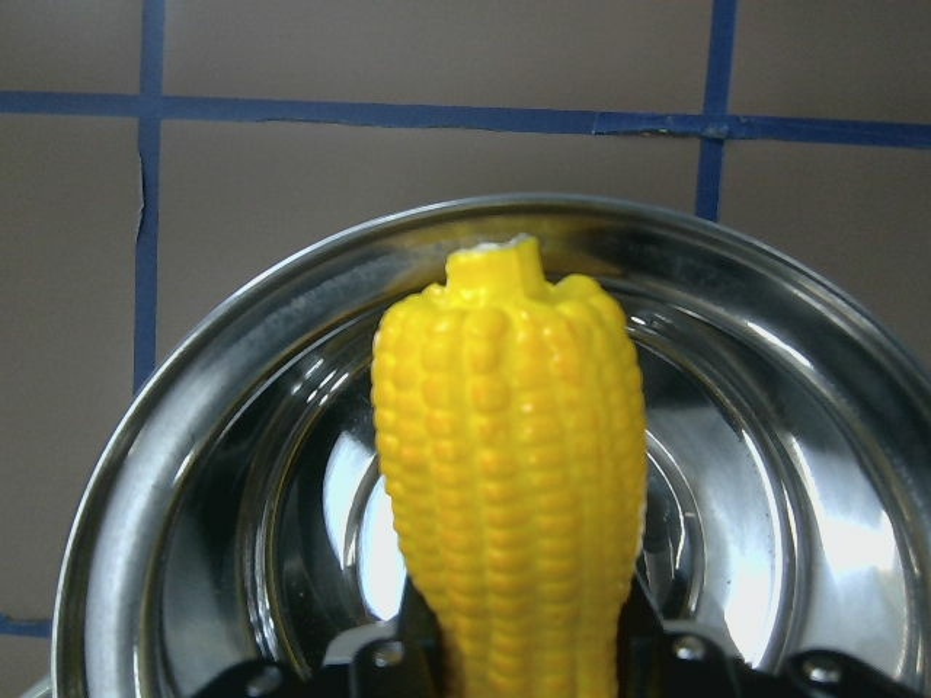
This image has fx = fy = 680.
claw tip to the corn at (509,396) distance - 63 millimetres
